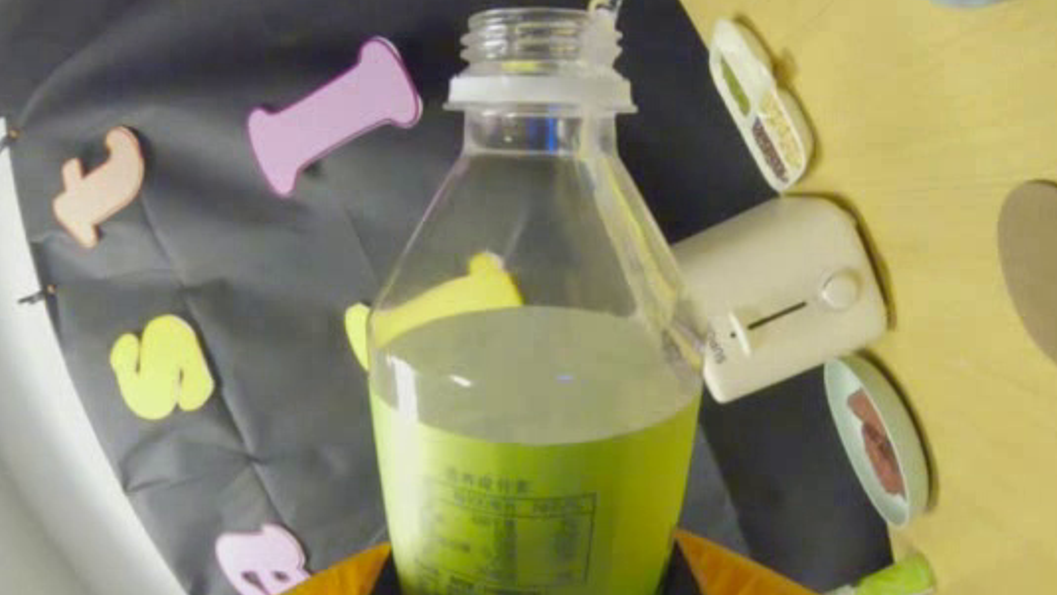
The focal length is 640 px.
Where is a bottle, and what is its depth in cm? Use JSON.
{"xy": [530, 321], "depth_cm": 8.9}
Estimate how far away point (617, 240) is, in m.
0.09
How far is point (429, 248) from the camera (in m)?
0.10
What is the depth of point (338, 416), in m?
0.96
